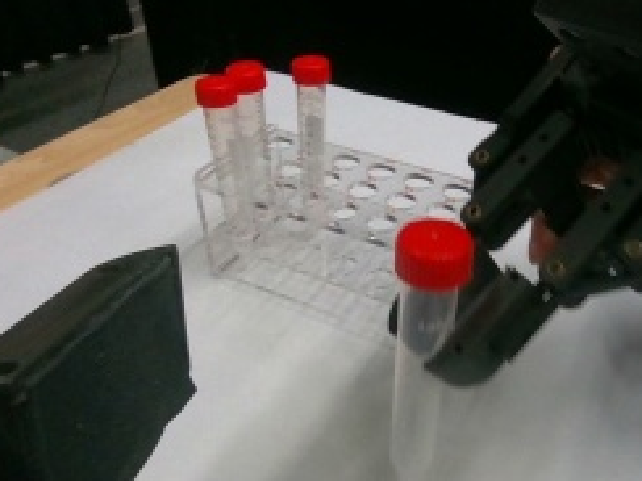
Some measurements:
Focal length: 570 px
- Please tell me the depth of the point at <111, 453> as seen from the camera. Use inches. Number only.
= 3.0
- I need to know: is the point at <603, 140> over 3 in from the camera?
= yes
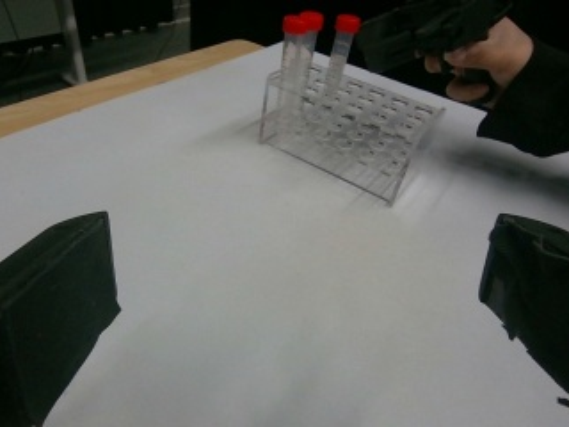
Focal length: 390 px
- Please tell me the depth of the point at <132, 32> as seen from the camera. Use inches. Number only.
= 90.5
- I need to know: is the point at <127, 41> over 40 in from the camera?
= yes
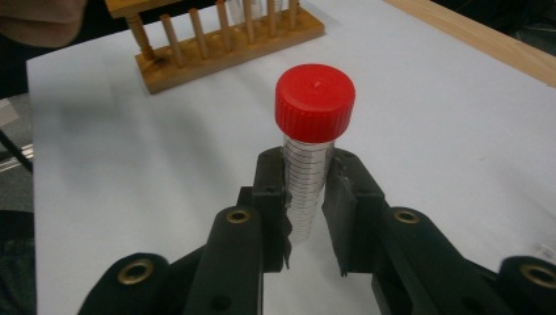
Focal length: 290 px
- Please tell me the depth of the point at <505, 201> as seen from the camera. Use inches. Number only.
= 8.8
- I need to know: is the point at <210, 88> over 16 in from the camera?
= no
